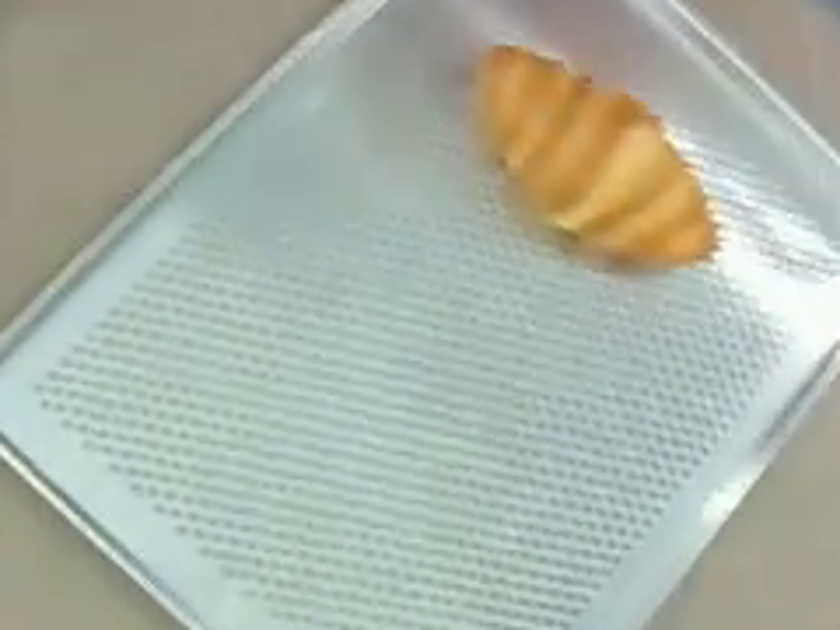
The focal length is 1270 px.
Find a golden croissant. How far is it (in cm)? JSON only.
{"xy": [579, 148], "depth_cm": 57.0}
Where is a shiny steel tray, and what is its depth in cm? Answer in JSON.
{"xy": [407, 453], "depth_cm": 58.5}
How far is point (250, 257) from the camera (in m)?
0.586
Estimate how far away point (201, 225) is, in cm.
58.4
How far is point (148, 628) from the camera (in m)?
0.559
